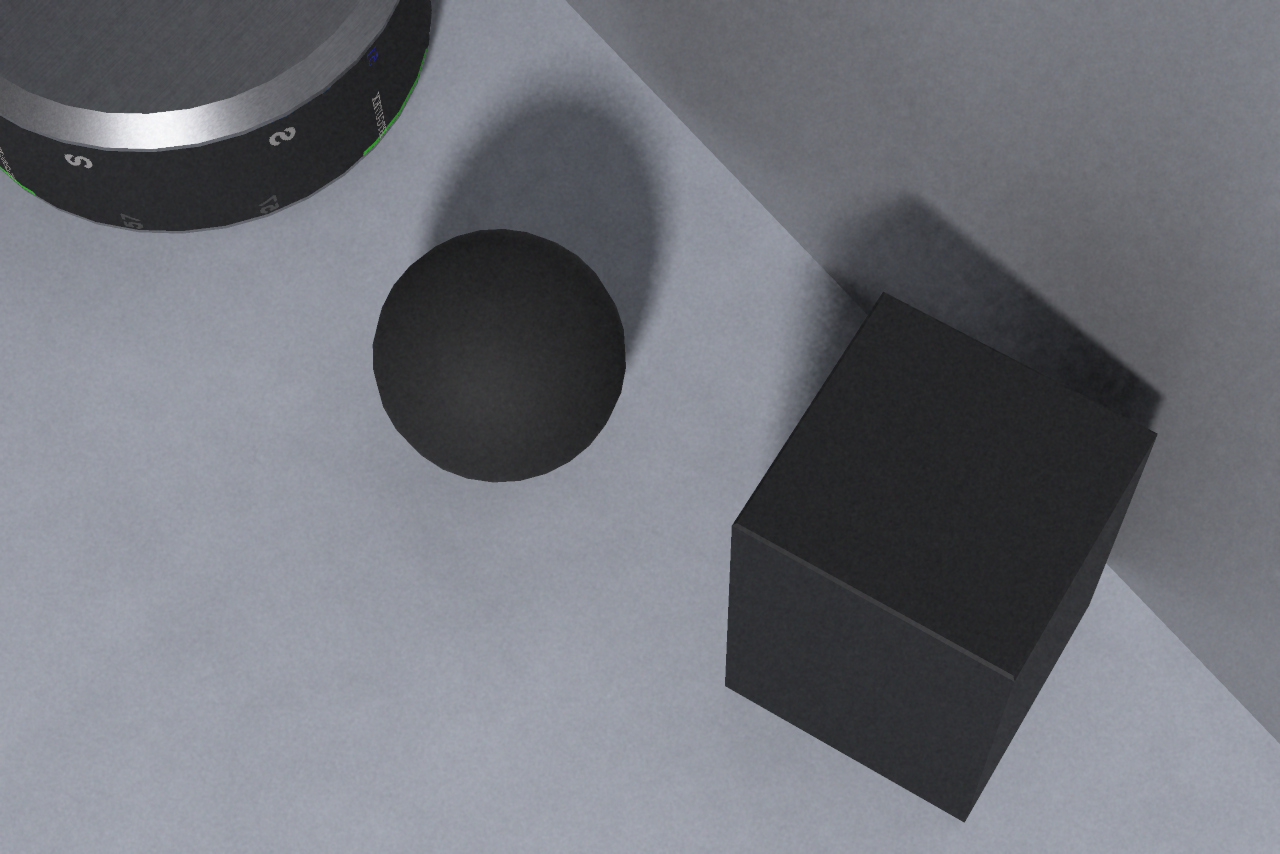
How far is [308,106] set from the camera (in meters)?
0.402

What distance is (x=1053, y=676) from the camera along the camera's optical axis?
0.389 m

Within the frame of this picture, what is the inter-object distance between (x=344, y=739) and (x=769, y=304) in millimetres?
102

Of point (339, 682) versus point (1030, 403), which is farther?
point (339, 682)

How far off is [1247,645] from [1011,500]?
62 mm

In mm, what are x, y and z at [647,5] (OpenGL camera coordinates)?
(1, 70, -415)

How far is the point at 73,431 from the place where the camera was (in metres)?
0.410

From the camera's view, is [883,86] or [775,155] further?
[775,155]

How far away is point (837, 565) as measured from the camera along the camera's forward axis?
32.8 cm

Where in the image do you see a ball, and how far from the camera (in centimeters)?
[499,355], 37.2 centimeters

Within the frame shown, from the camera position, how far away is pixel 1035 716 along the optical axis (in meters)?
0.386

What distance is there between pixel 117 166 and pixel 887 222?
0.407 ft

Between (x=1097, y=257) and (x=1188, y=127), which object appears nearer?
(x=1188, y=127)

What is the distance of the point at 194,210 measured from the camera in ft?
1.361

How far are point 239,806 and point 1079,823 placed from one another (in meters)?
0.128

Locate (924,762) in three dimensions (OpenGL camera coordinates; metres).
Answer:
(0.042, -0.049, -0.366)

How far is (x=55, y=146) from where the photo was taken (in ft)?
1.316

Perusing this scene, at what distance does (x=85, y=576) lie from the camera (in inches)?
15.71
